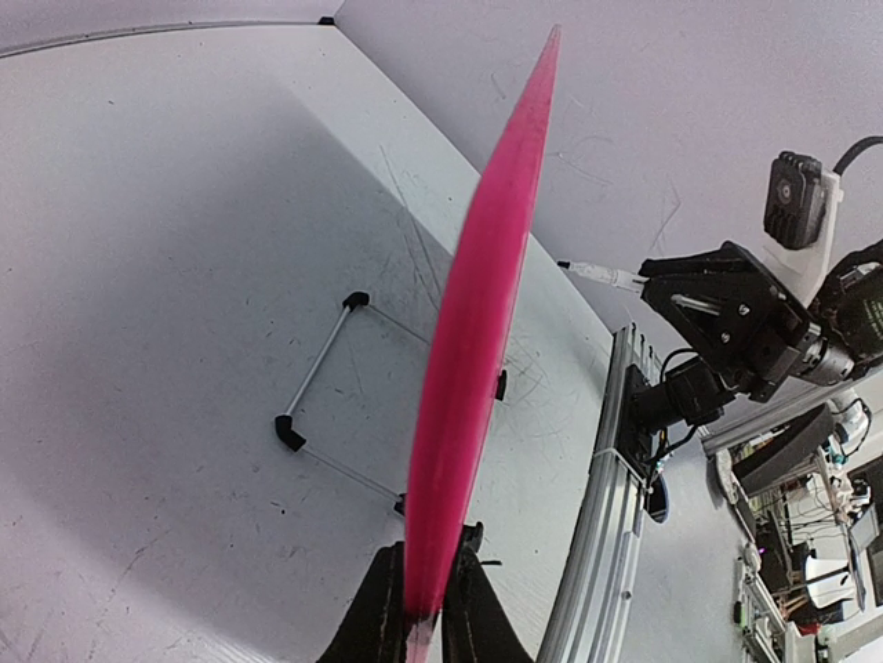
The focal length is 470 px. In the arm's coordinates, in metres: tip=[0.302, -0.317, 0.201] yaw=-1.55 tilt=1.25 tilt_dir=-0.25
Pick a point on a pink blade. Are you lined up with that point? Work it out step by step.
Pink blade: at (486, 270)
Spot straight below the gripper: (207, 598)
Error right in the picture: about -0.045 m (measured parallel to the ground, though from here the point appears right of the landing spot)
Error up in the picture: about 0.008 m
Picture right, in the arm's axes = (cos(yaw), sin(yaw)) = (cos(-1.55), sin(-1.55)) = (0.021, -1.000)
Picture up, in the arm's axes = (-sin(yaw), cos(yaw)) = (1.000, 0.021)
Move = error right * picture right + error up * picture up = -0.045 * (0.021, -1.000) + 0.008 * (1.000, 0.021) = (0.007, 0.045) m
Goal = tip + move = (0.302, -0.317) + (0.007, 0.045) = (0.309, -0.272) m
Length of the move = sqrt(0.007^2 + 0.045^2) = 0.046 m
Lined up (within 0.02 m)? 0.046 >= 0.02, so no
